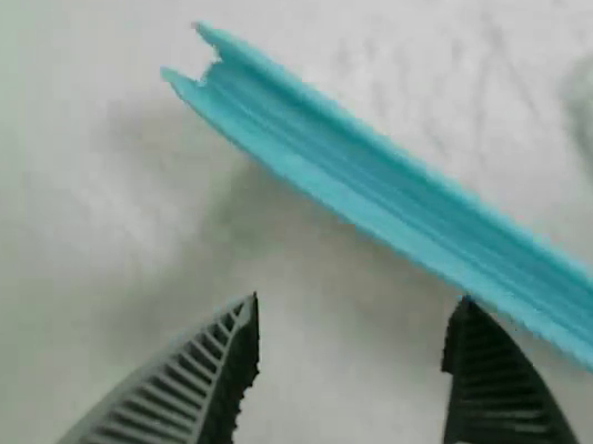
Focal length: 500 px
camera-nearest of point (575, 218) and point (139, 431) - Point (139, 431).
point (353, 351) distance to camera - 0.213 m.
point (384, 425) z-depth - 0.208 m.
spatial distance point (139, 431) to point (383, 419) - 0.146 m.
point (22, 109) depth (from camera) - 0.243 m.
